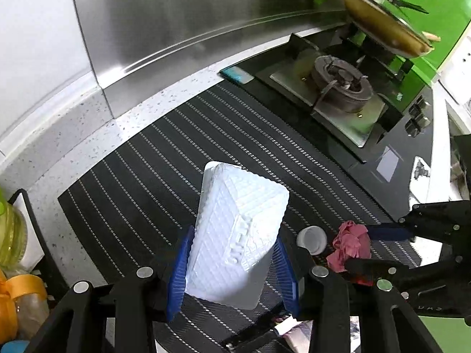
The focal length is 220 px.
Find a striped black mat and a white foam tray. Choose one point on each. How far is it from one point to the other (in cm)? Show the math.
Striped black mat: at (165, 156), depth ≈ 25.4 cm
White foam tray: at (237, 234), depth ≈ 9.7 cm
Difference across the image ≈ 9.6 cm
Depth difference = 25.4 - 9.7 = 15.7 cm
Straight-line distance = sqrt(difference across the image^2 + depth difference^2) = sqrt(9.6^2 + 15.7^2) = 18.4 cm
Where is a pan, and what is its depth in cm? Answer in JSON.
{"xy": [383, 22], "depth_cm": 33.6}
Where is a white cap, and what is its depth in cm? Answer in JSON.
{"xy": [312, 239], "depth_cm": 21.6}
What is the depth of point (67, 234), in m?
0.193
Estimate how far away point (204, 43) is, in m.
0.298
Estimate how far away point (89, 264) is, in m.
0.184
